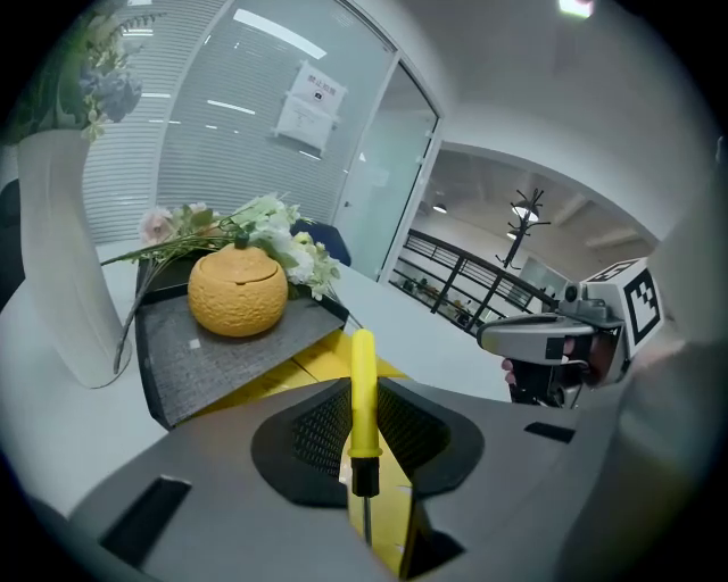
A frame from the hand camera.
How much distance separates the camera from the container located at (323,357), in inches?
9 inches from the camera.
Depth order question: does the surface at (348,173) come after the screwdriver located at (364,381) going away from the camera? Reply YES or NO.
YES
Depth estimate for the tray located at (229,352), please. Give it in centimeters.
Depth: 12 centimeters.
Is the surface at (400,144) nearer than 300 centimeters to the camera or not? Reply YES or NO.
YES
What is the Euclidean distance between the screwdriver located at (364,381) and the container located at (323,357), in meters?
Close to 0.13 meters.
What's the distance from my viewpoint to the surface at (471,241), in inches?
Depth: 135 inches.
